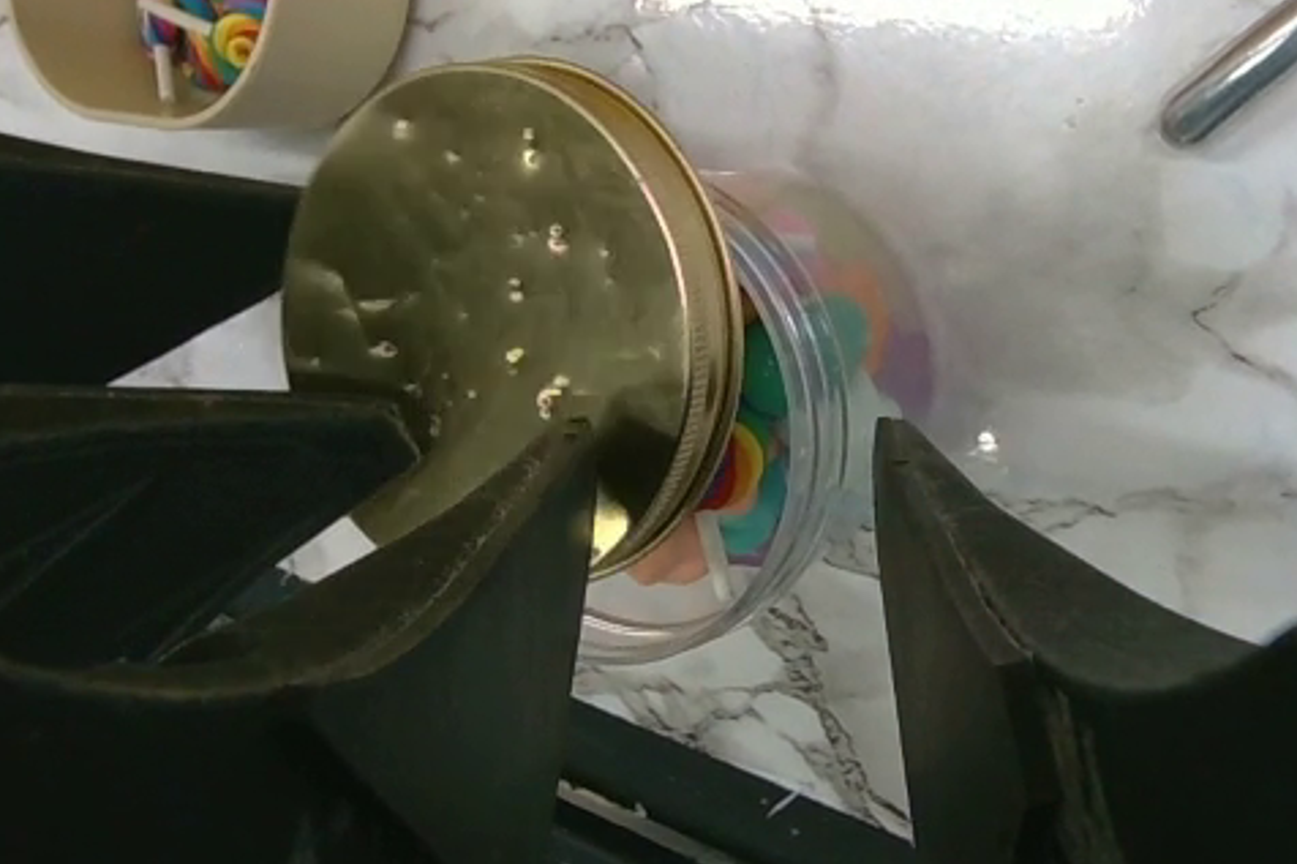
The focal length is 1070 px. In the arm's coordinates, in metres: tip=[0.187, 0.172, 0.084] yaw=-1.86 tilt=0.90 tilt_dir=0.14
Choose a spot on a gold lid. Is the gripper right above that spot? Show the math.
Gold lid: at (510, 268)
Where the gripper would land: (777, 432)
Error right in the picture ≈ -0.034 m
Error up in the picture ≈ 0.025 m
Picture right, in the arm's axes = (cos(yaw), sin(yaw)) = (cos(-1.86), sin(-1.86)) = (-0.285, -0.958)
Picture up, in the arm's axes = (-sin(yaw), cos(yaw)) = (0.958, -0.285)
Move = error right × picture right + error up × picture up = -0.034 × (-0.285, -0.958) + 0.025 × (0.958, -0.285) = (0.034, 0.025) m
Target = tip + move = (0.187, 0.172) + (0.034, 0.025) = (0.221, 0.197) m
Length of the move = √(0.034² + 0.025²) = 0.042 m
Lined up (within 0.02 m)? 0.042 ≥ 0.02, so no
